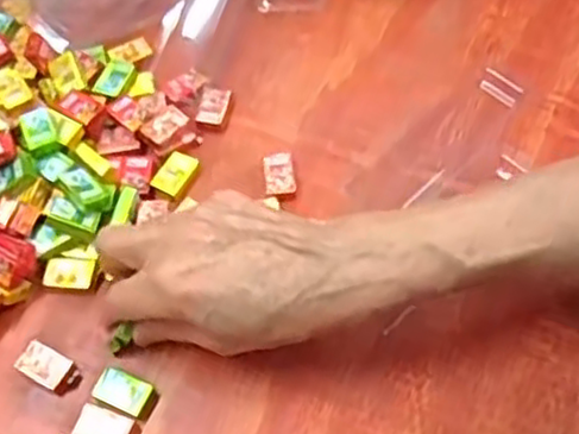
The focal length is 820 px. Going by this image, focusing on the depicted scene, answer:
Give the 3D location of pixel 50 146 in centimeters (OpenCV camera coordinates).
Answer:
(-13.0, -3.8, 44.4)

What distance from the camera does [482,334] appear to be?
0.410 m

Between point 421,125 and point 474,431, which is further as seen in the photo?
point 421,125

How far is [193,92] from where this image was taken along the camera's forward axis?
48.3 centimetres

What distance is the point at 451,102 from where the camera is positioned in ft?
1.582

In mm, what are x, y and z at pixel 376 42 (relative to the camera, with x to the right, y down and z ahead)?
(54, -109, 507)

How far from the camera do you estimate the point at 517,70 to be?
0.490m

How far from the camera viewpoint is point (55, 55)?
485 millimetres

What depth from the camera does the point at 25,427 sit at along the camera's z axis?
1.292 feet

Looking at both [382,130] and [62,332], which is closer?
[62,332]

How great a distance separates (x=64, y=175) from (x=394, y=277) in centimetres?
18.9

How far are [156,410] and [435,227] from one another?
159mm

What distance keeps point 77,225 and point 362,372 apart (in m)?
0.162

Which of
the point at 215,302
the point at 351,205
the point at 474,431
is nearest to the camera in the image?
the point at 215,302

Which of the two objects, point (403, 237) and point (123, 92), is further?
point (123, 92)

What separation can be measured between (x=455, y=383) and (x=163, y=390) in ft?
0.460

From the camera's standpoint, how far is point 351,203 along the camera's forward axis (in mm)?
448

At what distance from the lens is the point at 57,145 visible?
17.51 inches

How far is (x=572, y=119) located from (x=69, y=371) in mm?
309

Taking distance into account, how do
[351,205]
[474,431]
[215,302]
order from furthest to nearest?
1. [351,205]
2. [474,431]
3. [215,302]

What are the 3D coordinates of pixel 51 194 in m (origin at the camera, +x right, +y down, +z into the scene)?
(-0.127, -0.012, 0.436)

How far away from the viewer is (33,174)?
432 millimetres

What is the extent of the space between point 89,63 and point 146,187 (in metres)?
0.096
